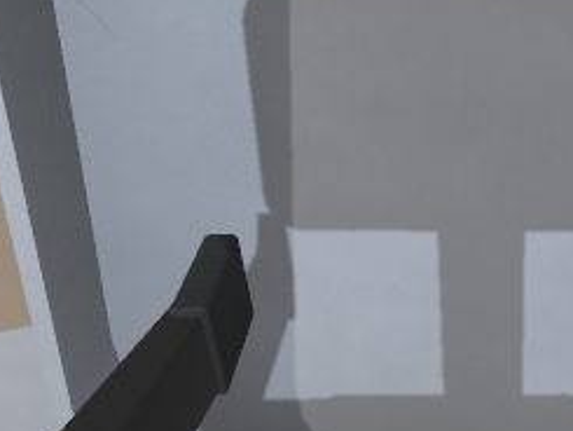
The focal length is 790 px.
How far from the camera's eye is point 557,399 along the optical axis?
0.195 m

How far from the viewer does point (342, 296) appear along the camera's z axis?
19.1cm

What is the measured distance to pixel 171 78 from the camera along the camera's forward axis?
0.552 feet

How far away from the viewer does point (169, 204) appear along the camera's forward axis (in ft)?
0.612

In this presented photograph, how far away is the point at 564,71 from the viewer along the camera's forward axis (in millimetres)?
147

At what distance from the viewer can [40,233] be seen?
172 millimetres
